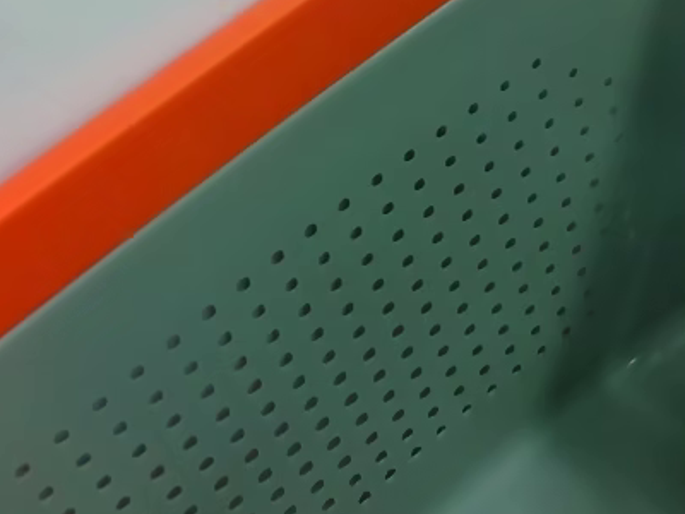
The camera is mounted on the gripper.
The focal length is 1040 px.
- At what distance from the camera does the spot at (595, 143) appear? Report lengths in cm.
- 27.8 cm
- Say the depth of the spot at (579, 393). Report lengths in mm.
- 338 mm
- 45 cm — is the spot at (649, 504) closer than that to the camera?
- yep
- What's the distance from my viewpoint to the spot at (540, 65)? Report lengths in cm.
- 25.0 cm
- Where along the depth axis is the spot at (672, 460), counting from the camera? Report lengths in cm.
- 32.0 cm
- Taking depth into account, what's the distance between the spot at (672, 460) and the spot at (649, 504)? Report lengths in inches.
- 0.6 in
